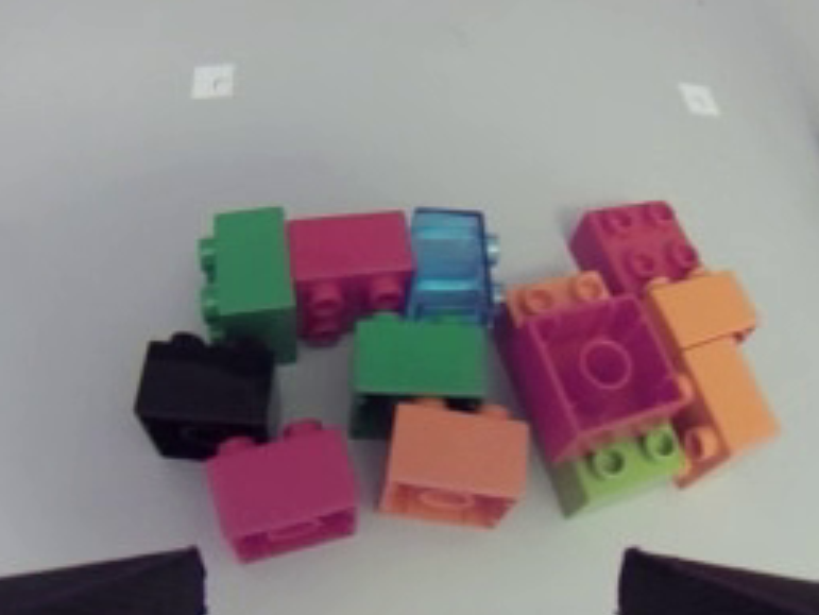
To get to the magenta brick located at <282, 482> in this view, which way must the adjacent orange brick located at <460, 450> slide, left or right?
left
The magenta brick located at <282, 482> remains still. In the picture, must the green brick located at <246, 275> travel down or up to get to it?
down
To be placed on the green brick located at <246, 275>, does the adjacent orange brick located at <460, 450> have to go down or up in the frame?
up
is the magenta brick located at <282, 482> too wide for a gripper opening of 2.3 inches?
No
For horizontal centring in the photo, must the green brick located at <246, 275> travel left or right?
right
